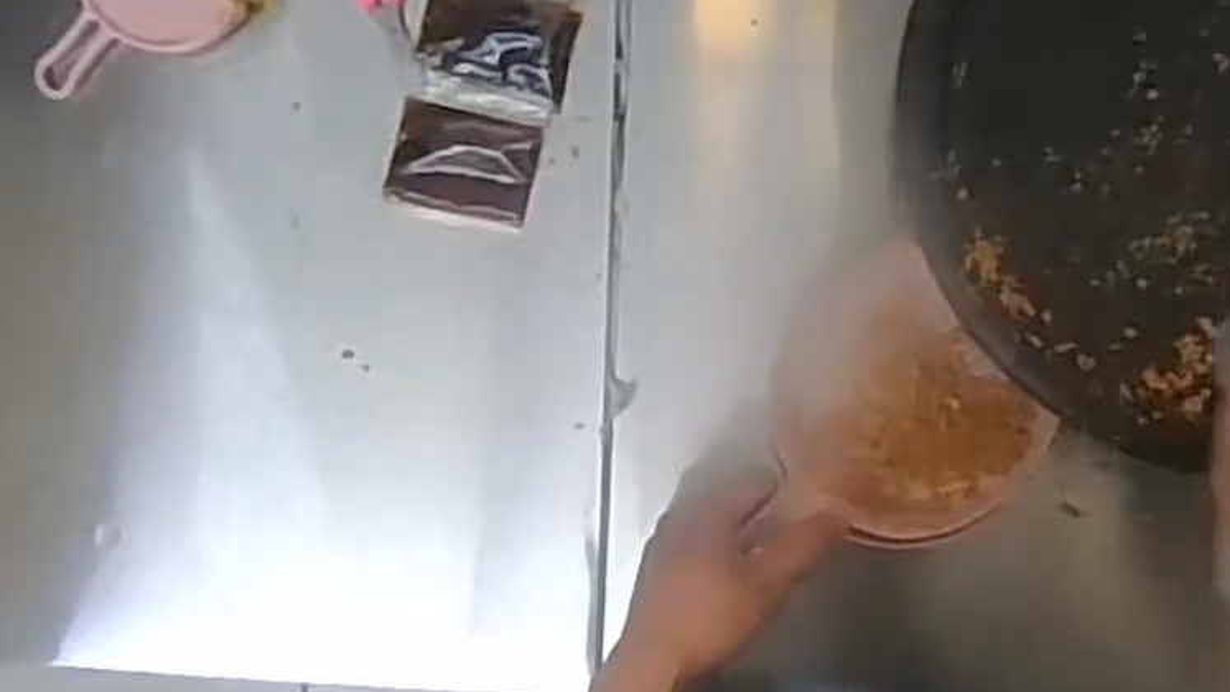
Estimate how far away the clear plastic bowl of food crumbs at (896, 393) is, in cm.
64.2
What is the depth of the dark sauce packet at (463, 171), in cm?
68.8
